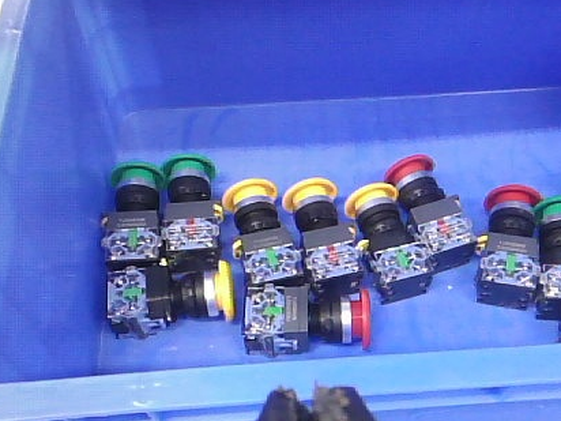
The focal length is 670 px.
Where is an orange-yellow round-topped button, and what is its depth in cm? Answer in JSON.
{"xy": [379, 190], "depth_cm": 44.6}
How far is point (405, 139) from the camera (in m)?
0.51
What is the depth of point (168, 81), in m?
0.50
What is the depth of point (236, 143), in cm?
50.7
